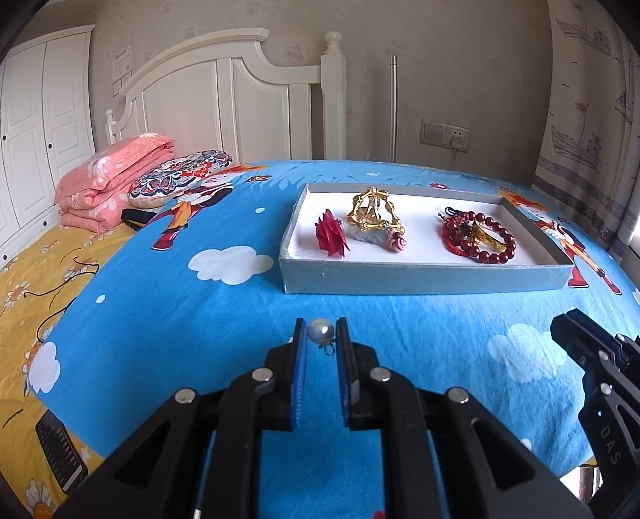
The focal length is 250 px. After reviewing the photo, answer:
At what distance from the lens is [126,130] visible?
1.06 metres

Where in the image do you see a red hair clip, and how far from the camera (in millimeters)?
[332,237], 213 millimeters

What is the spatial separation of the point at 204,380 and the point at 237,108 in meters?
1.02

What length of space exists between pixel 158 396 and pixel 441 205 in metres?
0.36

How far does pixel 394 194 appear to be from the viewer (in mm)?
315

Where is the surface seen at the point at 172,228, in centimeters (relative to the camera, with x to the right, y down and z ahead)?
(-20.4, -4.3, 30.7)

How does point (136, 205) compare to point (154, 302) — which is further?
point (136, 205)

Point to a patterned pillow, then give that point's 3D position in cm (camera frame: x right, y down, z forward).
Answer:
(179, 179), at (-39.7, -22.8, 61.3)

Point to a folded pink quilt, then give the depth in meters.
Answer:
[113,183], 0.719 meters

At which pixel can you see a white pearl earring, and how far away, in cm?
[321, 331], 11.7 cm

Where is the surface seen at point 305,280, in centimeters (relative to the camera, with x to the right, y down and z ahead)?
(-1.1, 1.5, 18.7)

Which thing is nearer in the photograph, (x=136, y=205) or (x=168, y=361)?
(x=168, y=361)

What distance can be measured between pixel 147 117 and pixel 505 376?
63.10 inches

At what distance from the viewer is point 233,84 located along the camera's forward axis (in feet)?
2.60

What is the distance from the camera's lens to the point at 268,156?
0.93 m

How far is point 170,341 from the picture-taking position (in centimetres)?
15.7

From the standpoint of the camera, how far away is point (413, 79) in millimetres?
657

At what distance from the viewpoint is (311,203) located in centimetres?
31.1

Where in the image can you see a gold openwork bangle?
(374, 212)

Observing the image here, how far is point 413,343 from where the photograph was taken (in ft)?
0.51

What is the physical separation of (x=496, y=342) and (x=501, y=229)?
0.15 m

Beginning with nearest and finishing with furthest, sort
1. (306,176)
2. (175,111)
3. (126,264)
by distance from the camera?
(126,264) → (306,176) → (175,111)

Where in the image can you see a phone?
(61,454)
